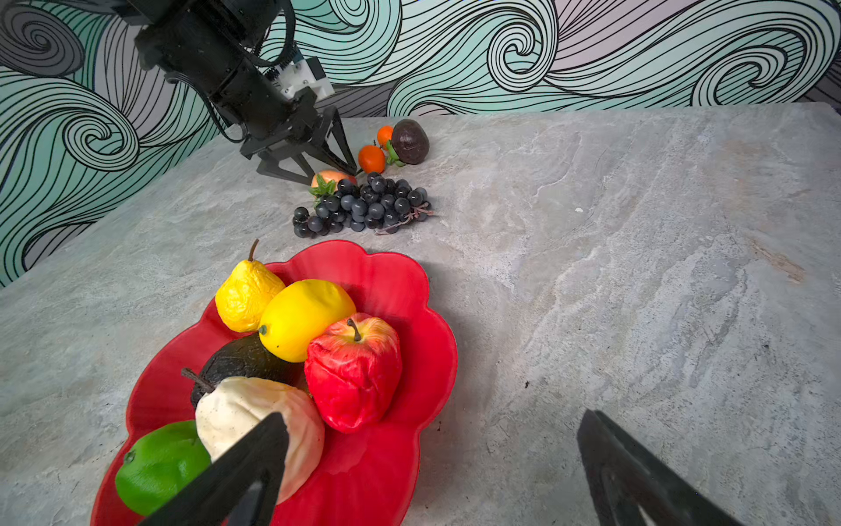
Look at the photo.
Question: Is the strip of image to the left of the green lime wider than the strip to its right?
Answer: no

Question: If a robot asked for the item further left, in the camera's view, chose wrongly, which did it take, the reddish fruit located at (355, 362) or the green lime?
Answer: the reddish fruit

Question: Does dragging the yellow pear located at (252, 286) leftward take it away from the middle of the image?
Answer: yes

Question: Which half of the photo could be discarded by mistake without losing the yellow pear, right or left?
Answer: right

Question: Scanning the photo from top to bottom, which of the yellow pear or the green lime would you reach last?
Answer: the green lime

